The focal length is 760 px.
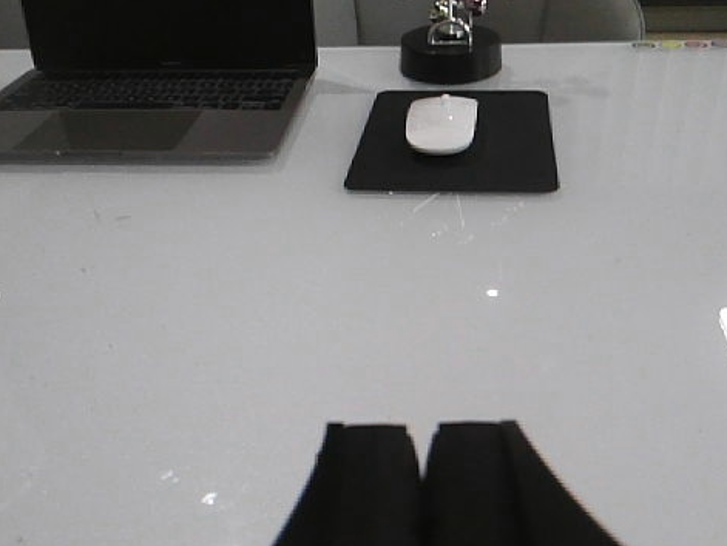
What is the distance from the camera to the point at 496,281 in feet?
1.545

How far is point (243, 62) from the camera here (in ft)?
2.634

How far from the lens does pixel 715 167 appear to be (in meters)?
0.578

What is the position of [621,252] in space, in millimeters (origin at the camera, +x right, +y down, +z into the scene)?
(169, -14, 490)

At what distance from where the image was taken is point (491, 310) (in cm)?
44.6

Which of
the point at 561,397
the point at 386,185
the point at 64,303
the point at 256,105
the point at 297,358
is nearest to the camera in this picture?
the point at 561,397

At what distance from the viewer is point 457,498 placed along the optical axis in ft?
0.310

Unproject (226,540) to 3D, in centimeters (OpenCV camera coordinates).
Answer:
(-5.8, 11.4, 32.8)

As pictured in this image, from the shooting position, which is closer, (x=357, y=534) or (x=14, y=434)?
(x=357, y=534)

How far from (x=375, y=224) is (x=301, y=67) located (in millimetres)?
320

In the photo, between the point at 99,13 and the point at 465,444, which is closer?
the point at 465,444

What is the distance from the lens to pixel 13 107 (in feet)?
2.420

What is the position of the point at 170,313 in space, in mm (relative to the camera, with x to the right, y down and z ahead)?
(-116, 25, 466)

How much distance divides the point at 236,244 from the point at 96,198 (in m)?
0.140

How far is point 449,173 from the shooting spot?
591 millimetres

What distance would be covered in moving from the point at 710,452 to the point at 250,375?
0.234 meters

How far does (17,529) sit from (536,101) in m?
0.551

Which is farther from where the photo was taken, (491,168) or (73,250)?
(491,168)

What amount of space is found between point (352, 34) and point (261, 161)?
0.450 meters

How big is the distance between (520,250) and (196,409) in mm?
232

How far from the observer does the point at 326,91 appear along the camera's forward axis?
2.492ft

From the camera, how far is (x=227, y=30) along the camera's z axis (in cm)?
79.1

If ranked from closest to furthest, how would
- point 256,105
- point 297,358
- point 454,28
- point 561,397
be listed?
point 561,397 → point 297,358 → point 256,105 → point 454,28
